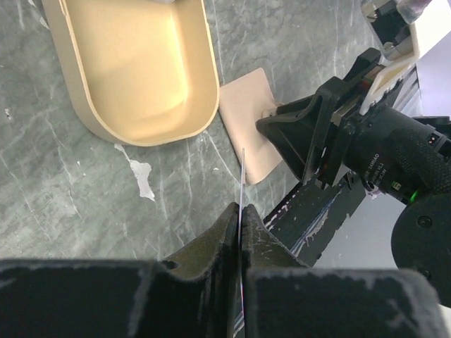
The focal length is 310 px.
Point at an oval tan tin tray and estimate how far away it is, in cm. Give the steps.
Position in the image: (133, 44)
Endpoints: (63, 73), (216, 73)
Apparent size = 216 - 63 = 153 px
Physical size ~ 10.6 cm
Distance from the camera = focal length * physical size / apparent size = 310 * 10.6 / 153 = 21.5 cm
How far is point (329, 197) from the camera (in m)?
0.457
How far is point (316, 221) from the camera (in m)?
0.431
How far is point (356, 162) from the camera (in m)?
0.230
